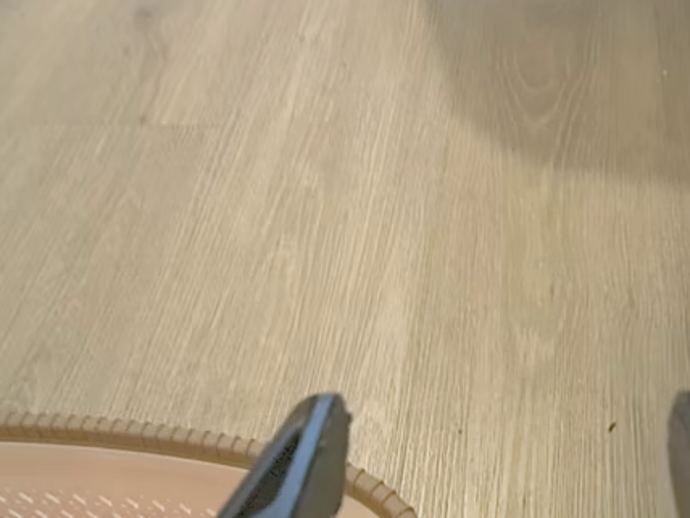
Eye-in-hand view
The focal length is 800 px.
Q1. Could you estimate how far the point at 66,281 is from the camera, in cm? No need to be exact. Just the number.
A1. 62

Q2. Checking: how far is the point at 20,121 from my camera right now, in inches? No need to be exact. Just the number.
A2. 30

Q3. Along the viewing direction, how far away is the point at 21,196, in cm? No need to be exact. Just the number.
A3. 69

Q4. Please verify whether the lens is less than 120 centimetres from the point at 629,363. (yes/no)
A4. yes

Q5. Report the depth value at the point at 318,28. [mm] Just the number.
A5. 782

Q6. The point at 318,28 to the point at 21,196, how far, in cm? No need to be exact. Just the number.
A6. 30

